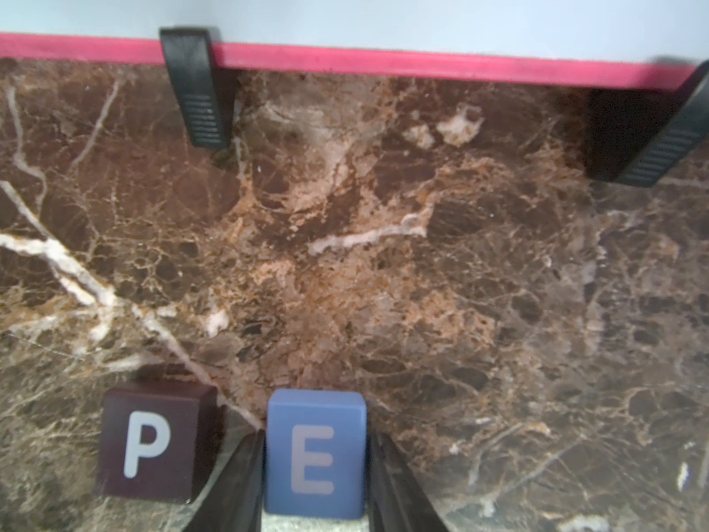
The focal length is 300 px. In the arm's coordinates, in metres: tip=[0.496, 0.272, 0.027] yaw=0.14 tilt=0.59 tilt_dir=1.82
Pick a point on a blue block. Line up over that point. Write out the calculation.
Blue block: pixel (317, 422)
Spot straight below the gripper: (315, 443)
Error right in the picture ~ 0.001 m
Error up in the picture ~ 0.009 m
Picture right, in the arm's axes = (cos(yaw), sin(yaw)) = (cos(0.14), sin(0.14)) = (0.990, 0.140)
Picture up, in the arm's axes = (-sin(yaw), cos(yaw)) = (-0.140, 0.990)
Move = error right * picture right + error up * picture up = 0.001 * (0.990, 0.140) + 0.009 * (-0.140, 0.990) = (0.000, 0.009) m
Goal = tip + move = (0.496, 0.272) + (0.000, 0.009) = (0.496, 0.281) m
Length of the move = sqrt(0.000**2 + 0.009**2) = 0.009 m
Lined up before moving (within 0.02 m)? 0.009 < 0.02, so yes
